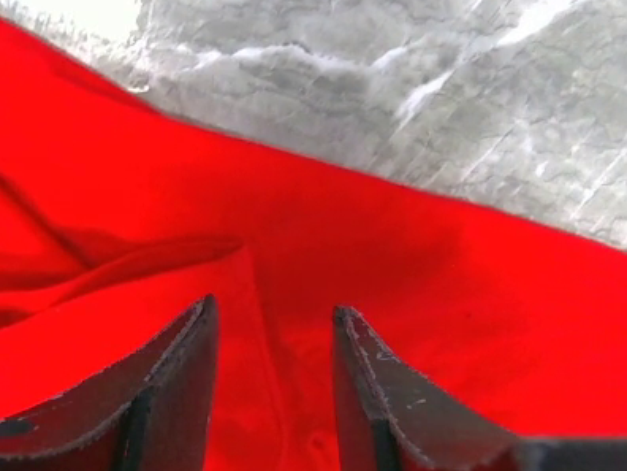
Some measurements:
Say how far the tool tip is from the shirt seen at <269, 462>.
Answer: ~84 millimetres.
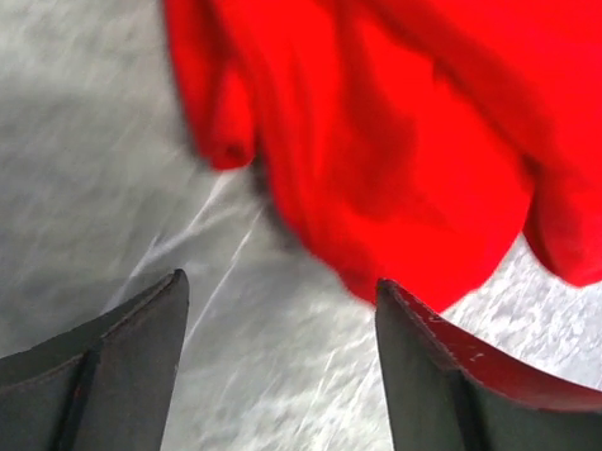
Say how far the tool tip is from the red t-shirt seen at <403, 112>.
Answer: ~62 millimetres.
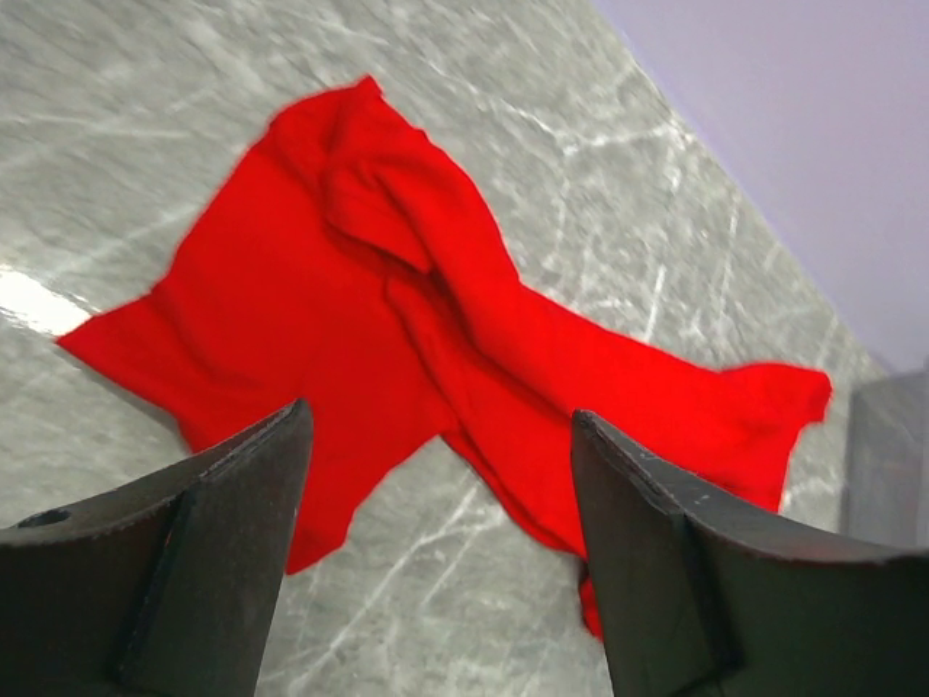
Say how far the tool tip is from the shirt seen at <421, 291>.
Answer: ~208 millimetres.
